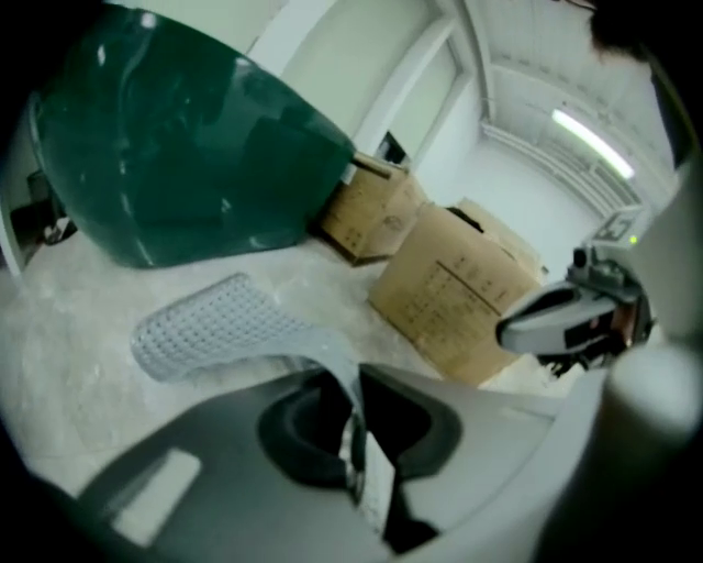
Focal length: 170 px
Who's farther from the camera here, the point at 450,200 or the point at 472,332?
the point at 450,200
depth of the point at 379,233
31.2 inches
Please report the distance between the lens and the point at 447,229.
17.3 inches
